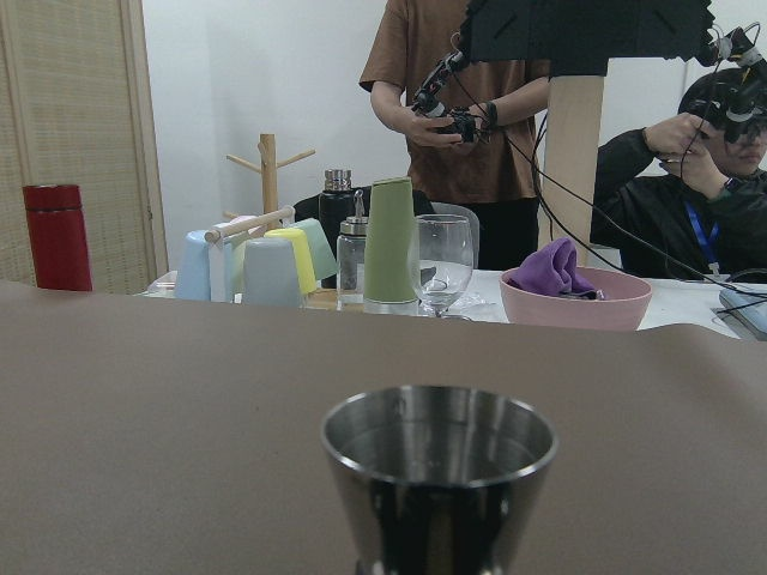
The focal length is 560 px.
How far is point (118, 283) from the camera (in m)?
1.755
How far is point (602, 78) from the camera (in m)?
1.025
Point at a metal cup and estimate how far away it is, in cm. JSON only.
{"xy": [438, 467], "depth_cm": 17.6}
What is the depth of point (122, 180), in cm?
173.4
